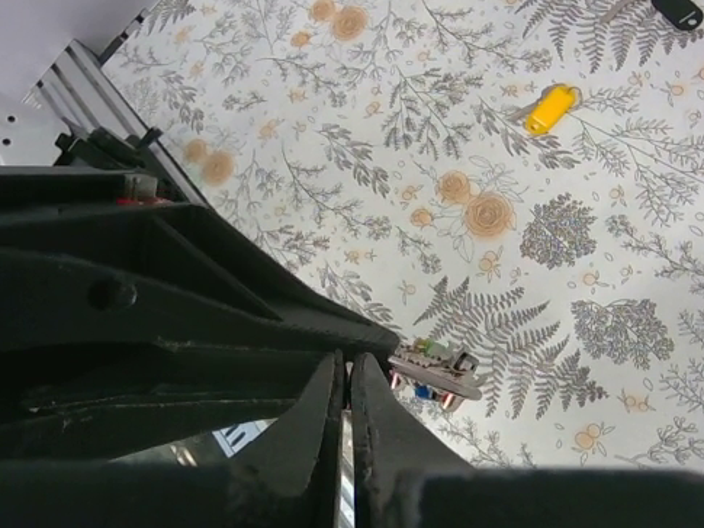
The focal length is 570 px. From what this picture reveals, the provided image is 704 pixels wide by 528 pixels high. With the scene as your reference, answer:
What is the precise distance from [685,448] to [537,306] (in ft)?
0.47

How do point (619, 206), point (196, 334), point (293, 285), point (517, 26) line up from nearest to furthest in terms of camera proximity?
point (196, 334) < point (293, 285) < point (619, 206) < point (517, 26)

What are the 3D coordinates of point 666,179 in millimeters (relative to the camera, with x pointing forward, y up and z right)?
(438, 65, 243)

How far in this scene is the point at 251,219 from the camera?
57.1 centimetres

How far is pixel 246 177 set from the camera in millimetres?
588

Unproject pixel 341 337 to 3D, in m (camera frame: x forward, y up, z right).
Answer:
(0.152, -0.020, -0.003)

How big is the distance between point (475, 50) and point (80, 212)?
0.47m

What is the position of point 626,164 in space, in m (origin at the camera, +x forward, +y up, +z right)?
(0.452, 0.079, 0.218)

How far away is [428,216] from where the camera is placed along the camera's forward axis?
0.50m

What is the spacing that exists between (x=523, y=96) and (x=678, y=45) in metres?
0.12

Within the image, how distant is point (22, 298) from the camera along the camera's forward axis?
0.357ft

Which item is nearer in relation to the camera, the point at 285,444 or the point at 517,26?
the point at 285,444

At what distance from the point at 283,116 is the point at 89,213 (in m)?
0.47

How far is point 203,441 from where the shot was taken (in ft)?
1.70

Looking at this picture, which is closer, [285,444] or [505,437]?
[285,444]

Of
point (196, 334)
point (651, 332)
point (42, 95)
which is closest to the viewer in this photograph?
point (196, 334)

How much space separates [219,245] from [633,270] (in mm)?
358

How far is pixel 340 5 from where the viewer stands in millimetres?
603

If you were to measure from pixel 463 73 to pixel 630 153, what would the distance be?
165 millimetres

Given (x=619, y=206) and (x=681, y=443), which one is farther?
(x=619, y=206)

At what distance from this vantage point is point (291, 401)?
15.0 cm

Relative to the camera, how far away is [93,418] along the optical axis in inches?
5.04

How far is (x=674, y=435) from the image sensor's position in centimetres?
38.9
